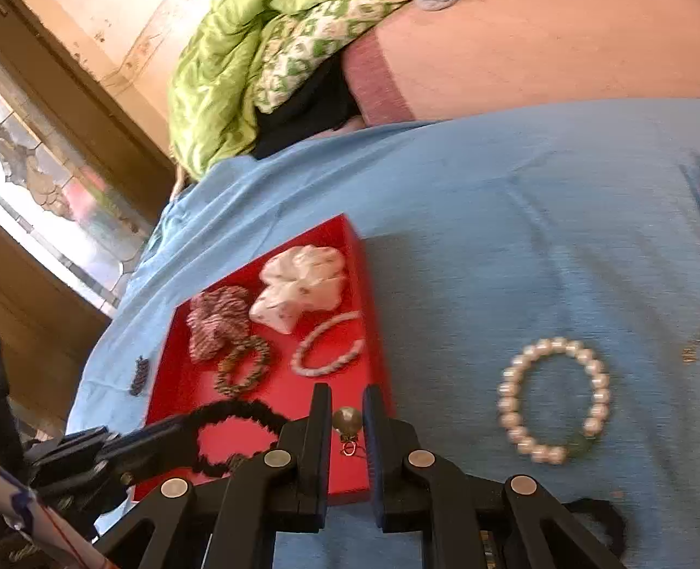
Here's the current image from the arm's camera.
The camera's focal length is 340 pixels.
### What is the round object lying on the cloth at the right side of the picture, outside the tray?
A pearl bead bracelet

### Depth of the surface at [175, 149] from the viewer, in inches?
approx. 28 in

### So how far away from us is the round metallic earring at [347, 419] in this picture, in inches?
approx. 4 in

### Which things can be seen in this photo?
A black gripper, a small gold-coloured ornament, a red tray, scrunchies, bracelets, a pearl bracelet, a blue cloth and some green fabric.

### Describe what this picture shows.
A black gripper holds a small round gold-coloured ornament above a red tray of hair ties and bracelets on a blue cloth, with a pearl bracelet lying to the right.

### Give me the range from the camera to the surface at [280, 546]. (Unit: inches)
approx. 6 in

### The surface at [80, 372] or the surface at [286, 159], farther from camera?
the surface at [80, 372]

